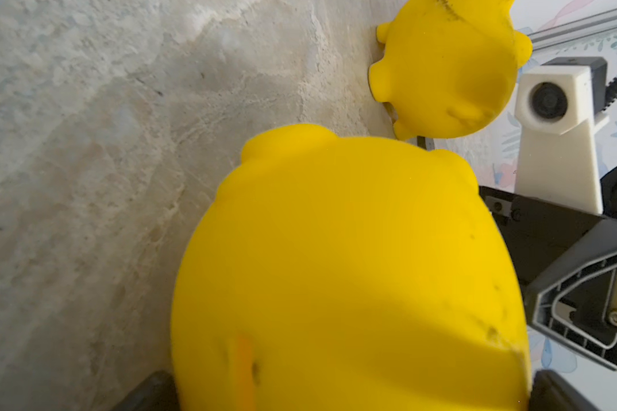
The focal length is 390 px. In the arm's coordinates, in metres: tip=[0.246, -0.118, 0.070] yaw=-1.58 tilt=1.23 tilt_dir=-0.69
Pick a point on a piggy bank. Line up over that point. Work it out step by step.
Piggy bank: pixel (457, 54)
Spot straight below the gripper: (355, 385)
Offset right in the image ≈ 0.124 m
Offset up in the image ≈ 0.166 m
Image right, in the arm's axes = (cos(yaw), sin(yaw)) = (cos(-1.58), sin(-1.58)) = (-0.009, -1.000)
Image up, in the arm's axes = (-sin(yaw), cos(yaw)) = (1.000, -0.009)
Move = offset right × image right + offset up × image up = 0.124 × (-0.009, -1.000) + 0.166 × (1.000, -0.009) = (0.165, -0.125) m
Goal = tip + move = (0.246, -0.118) + (0.165, -0.125) = (0.411, -0.243) m
Distance to move = √(0.165² + (-0.125)²) = 0.207 m
Lined up before moving (within 0.02 m)? 0.207 ≥ 0.02, so no
